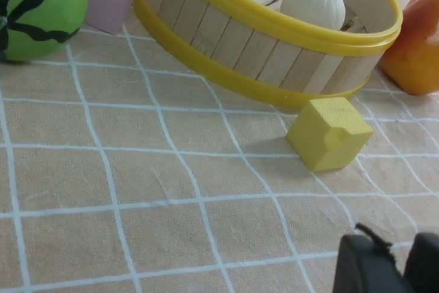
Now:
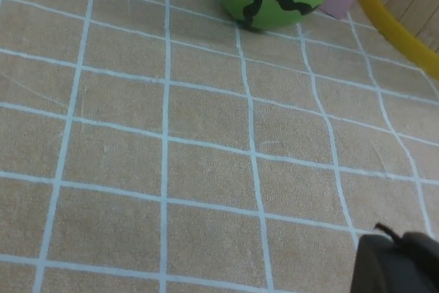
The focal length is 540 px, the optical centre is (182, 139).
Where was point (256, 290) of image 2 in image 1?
out of view
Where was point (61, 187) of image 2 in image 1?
out of view
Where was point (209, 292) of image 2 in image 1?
out of view
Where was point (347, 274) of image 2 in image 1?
out of view
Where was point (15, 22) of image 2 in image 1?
out of view
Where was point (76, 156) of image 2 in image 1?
out of view
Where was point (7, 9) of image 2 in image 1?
out of view
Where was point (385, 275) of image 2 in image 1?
on the gripper
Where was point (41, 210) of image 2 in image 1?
out of view
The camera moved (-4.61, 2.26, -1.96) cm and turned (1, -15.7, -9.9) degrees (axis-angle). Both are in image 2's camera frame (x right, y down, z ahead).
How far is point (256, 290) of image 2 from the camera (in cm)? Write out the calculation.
Same point in image 1: out of view, so can't triangulate
Estimated depth ≈ 21.3 cm
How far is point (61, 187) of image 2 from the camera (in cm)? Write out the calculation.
Same point in image 1: out of view, so can't triangulate
Estimated depth ≈ 21.4 cm
